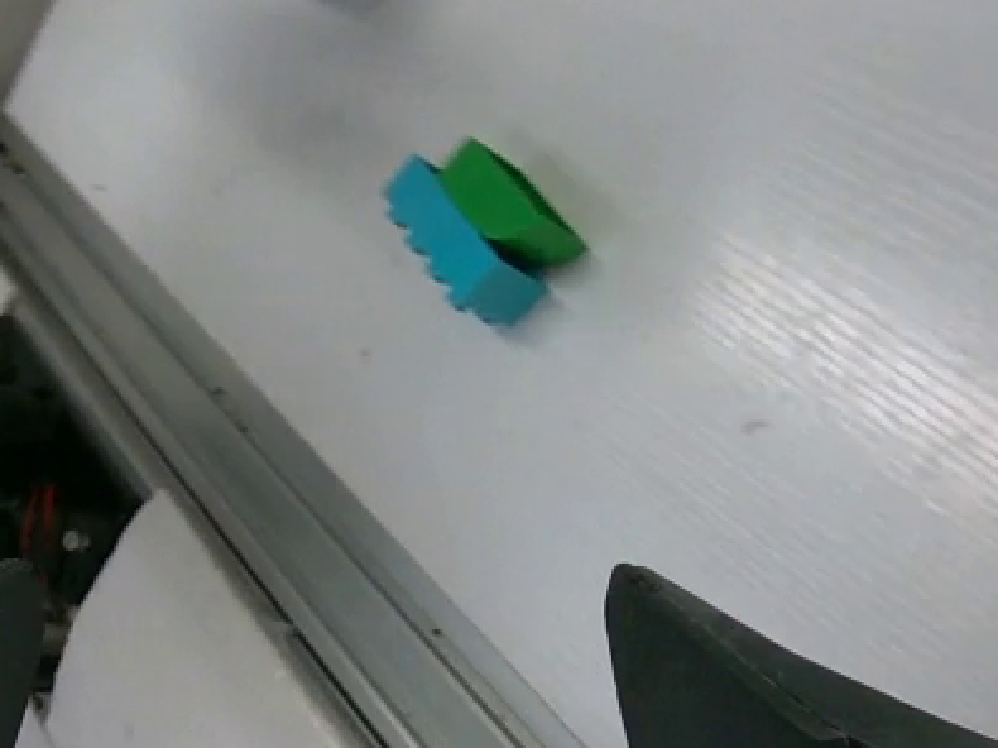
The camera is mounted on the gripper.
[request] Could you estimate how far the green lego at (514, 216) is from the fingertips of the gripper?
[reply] 20.8 centimetres
